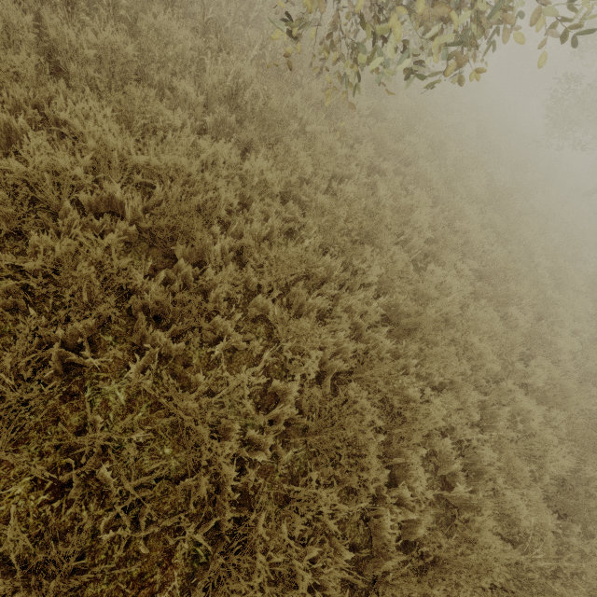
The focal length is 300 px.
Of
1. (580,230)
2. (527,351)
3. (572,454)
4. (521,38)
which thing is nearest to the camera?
(521,38)

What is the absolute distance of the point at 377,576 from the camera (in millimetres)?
2553

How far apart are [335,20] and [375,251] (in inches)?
121

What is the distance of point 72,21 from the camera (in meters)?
3.76

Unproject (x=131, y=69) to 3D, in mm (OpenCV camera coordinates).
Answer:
(-2285, -3126, 4074)

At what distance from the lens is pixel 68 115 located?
10.0ft

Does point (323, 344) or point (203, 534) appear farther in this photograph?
point (323, 344)

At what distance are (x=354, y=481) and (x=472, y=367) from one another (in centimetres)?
275

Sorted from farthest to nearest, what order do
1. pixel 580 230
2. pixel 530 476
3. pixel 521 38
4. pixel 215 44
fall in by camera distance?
pixel 580 230 → pixel 215 44 → pixel 530 476 → pixel 521 38

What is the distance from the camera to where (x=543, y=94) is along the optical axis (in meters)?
29.2

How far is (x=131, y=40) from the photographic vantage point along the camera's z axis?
4113 millimetres

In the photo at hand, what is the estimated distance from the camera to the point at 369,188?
20.7 ft

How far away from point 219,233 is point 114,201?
1099mm

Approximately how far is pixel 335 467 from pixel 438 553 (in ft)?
3.97

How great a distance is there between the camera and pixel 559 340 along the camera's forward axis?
219 inches

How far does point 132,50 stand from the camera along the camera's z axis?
3.97 metres

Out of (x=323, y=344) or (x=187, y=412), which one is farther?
(x=323, y=344)

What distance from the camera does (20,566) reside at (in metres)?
1.74

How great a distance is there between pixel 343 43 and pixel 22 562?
12518mm

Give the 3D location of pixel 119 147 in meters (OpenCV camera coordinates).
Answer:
(-1.73, -1.46, 2.90)

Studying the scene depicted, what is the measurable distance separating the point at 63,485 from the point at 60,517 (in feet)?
0.59

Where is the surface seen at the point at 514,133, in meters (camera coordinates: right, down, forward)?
(12.04, -9.18, 16.64)
